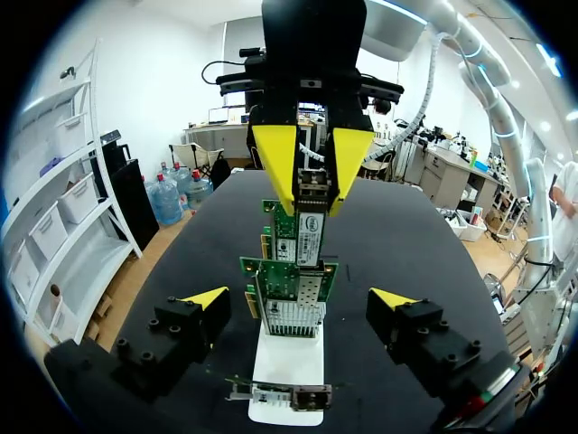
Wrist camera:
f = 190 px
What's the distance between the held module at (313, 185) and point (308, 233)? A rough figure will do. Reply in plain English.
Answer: That's roughly 3 centimeters.
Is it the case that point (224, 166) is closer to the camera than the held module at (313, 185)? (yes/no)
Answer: No.
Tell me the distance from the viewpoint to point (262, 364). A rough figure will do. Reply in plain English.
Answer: Its depth is about 17 centimeters.
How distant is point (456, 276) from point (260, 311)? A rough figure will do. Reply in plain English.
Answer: Straight line: 38 centimeters.
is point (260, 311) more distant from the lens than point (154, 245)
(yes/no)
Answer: No.
